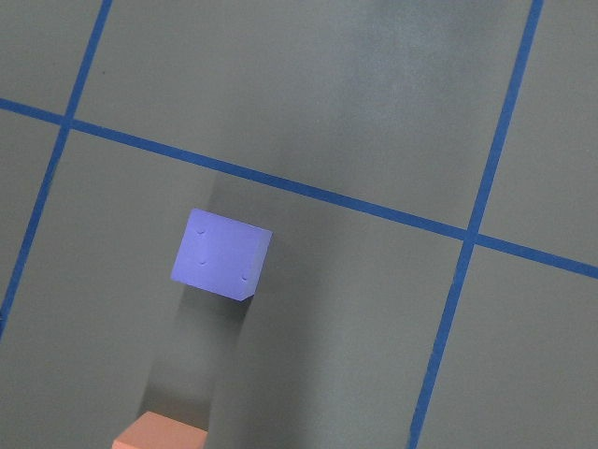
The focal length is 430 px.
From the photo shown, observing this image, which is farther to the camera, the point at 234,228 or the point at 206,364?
the point at 206,364

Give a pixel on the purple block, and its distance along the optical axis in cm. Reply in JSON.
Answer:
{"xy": [220, 253], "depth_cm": 34.6}

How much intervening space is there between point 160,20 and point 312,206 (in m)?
0.240

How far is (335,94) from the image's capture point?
410 millimetres

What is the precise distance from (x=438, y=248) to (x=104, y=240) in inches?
12.49

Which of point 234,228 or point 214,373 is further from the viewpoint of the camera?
point 214,373

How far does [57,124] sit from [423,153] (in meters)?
0.359

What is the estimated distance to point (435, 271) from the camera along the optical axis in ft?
1.290

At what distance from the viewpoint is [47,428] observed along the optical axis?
0.410 metres

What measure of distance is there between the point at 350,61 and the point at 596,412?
0.385 m

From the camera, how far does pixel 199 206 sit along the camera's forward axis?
1.353 ft

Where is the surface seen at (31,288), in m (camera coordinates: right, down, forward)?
(-0.262, 0.064, 0.420)

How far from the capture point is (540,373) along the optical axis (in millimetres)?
381

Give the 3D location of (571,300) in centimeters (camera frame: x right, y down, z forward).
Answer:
(24.3, 6.9, 38.3)

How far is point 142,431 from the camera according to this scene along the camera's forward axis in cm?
36.7

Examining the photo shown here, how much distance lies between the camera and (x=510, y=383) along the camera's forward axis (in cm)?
38.3

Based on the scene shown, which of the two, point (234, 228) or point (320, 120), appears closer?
point (234, 228)

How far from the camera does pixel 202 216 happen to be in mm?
349
